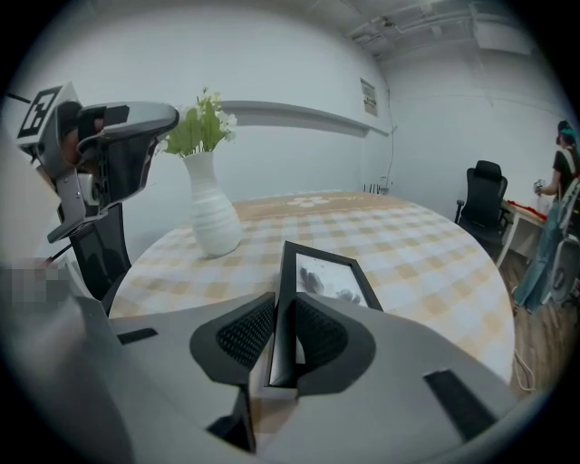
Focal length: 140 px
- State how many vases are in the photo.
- One vase
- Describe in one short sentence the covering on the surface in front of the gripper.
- It is a pale checkered tablecloth.
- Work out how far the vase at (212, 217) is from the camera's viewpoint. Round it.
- The vase at (212, 217) sits about 22 centimetres away.
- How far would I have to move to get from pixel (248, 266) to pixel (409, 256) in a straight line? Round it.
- Roughly 28 centimetres in a straight line.
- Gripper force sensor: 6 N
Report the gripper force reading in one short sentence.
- The gripper force reading is 6 N.
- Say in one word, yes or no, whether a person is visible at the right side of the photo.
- Yes
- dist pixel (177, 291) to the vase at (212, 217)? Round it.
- I'd say 14 centimetres.
